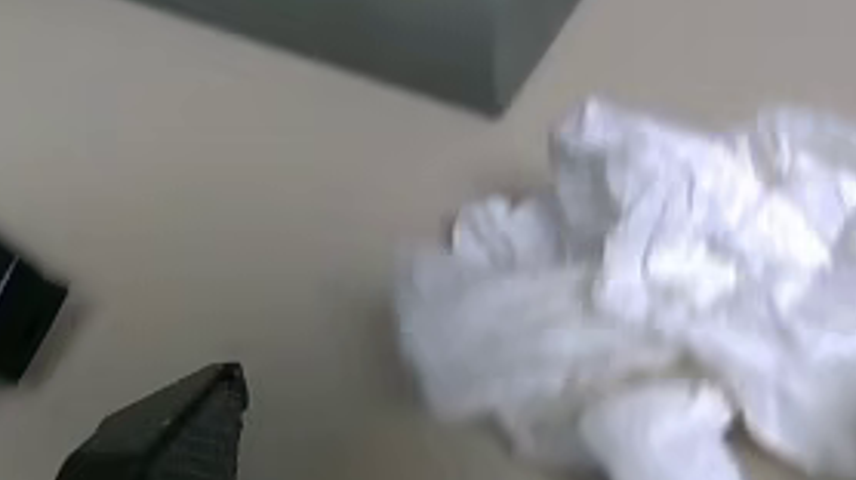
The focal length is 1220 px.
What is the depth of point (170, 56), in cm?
18.3
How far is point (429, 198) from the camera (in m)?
0.165
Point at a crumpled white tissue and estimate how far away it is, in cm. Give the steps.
Location: (712, 321)
Opposite edges: (588, 470), (820, 114)
Span in the image = √((820 − 588)² + (470 − 114)²) = 425 px
Actual span ≈ 5.1 cm
Depth = focal length × actual span / span in the image = 1220 × 5.1 / 425 = 14.6 cm
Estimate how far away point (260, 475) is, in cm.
14.0
